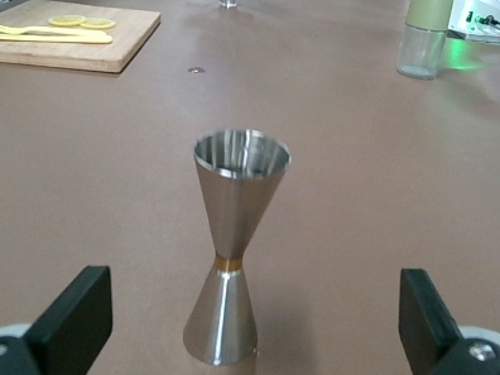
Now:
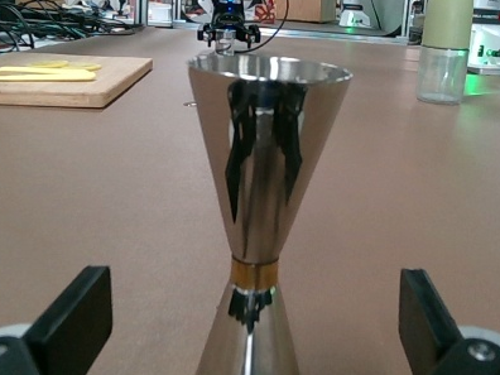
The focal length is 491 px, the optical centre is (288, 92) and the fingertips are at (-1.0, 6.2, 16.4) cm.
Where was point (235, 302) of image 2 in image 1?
[215, 280]
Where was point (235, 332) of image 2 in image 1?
[213, 305]
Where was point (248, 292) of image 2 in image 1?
[223, 274]
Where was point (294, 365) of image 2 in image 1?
[253, 327]
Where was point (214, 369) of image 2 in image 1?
[198, 329]
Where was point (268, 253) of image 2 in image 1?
[237, 251]
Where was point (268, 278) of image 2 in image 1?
[237, 266]
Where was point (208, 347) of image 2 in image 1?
[197, 309]
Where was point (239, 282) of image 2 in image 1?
[218, 267]
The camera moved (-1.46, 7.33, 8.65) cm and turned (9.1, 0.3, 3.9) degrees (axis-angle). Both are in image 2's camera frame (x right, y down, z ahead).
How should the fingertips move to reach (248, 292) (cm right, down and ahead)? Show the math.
Same point in image 1: (223, 274)
Lens distortion: small
Corrected for the turn = (223, 274) rotated by (-9.1, -0.3, -3.9) degrees = (232, 374)
Parallax in y = 374 - 292 = 82 px
Pixels from centre = 374 - 92 = 282 px
Depth = (focal length * move down - pixels from centre * move ahead) / parallax = (491 * 7.33 - 282 * 8.65) / 82 = (3599.03 - 2439.3) / 82 = 1159.73 / 82 = 14.1 cm
Right of the camera = (x - centre x) * depth / focal length = (248 - 288) * 14.1 / 491 = -1.1 cm
Down from the camera = (y - centre y) * depth / focal length = (292 - 92) * 14.1 / 491 = 5.7 cm
From the fingertips = (right, down, depth) - fingertips = (-1.1, 5.7, 14.1) - (-1.0, 6.2, 16.4) = (-0.1, -0.5, -2.3) cm
Would the fingertips close on that exact spot? yes
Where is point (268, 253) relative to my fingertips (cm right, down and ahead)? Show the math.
Same point in image 1: (237, 251)
Lens distortion: small
Corrected for the turn = (237, 251) rotated by (-9.1, -0.3, -3.9) degrees = (245, 346)
Parallax in y = 346 - 253 = 93 px
Pixels from centre = 346 - 92 = 254 px
Depth = (focal length * move down - pixels from centre * move ahead) / parallax = (491 * 7.33 - 254 * 8.65) / 93 = (3599.03 - 2197.1) / 93 = 1401.93 / 93 = 15.1 cm
Right of the camera = (x - centre x) * depth / focal length = (268 - 288) * 15.1 / 491 = -0.6 cm
Down from the camera = (y - centre y) * depth / focal length = (253 - 92) * 15.1 / 491 = 5.0 cm
From the fingertips = (right, down, depth) - fingertips = (-0.6, 5.0, 15.1) - (-1.0, 6.2, 16.4) = (0.4, -1.2, -1.3) cm
Would the fingertips close on that exact spot? maybe
